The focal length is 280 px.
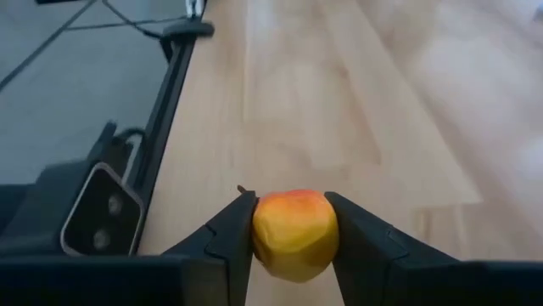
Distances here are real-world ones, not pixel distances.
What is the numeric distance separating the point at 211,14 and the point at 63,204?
0.319 meters

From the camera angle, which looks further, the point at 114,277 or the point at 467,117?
the point at 467,117

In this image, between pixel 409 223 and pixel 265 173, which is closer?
pixel 409 223

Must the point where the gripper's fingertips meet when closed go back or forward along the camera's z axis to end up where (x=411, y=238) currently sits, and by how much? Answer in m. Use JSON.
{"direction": "back", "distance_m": 0.041}

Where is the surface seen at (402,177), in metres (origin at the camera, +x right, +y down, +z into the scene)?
(0.081, 0.014, 0.167)

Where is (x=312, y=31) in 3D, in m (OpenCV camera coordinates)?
(0.047, -0.135, 0.300)

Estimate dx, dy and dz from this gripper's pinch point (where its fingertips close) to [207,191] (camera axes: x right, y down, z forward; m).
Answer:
(-0.050, 0.005, 0.065)

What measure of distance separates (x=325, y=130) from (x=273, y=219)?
0.413 feet

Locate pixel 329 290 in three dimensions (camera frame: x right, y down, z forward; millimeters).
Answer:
(29, 64, 129)

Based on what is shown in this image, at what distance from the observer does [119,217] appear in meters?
0.134

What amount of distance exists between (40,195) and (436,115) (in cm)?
23.7

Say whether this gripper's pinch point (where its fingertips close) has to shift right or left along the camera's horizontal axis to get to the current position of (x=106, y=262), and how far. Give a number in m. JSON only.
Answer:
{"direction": "left", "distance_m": 0.031}

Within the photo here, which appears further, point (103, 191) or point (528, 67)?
point (528, 67)

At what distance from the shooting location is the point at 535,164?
0.164 meters

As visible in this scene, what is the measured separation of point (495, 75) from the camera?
221 millimetres

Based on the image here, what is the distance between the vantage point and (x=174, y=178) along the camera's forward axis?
18.3 cm

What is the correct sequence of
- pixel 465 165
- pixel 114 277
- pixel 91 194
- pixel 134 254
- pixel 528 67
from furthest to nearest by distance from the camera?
pixel 528 67
pixel 465 165
pixel 134 254
pixel 91 194
pixel 114 277

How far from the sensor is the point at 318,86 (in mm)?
234

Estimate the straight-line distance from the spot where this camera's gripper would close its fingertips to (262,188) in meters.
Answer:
0.064

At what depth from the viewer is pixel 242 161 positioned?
0.187 m

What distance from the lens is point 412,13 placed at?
1.001 feet

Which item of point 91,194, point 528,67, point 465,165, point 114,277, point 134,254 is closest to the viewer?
point 114,277

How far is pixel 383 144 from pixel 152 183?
156mm

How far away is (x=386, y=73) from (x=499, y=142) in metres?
0.099

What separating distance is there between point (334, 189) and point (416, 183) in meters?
0.049

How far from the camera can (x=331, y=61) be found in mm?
257

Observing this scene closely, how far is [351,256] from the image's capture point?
0.256 feet
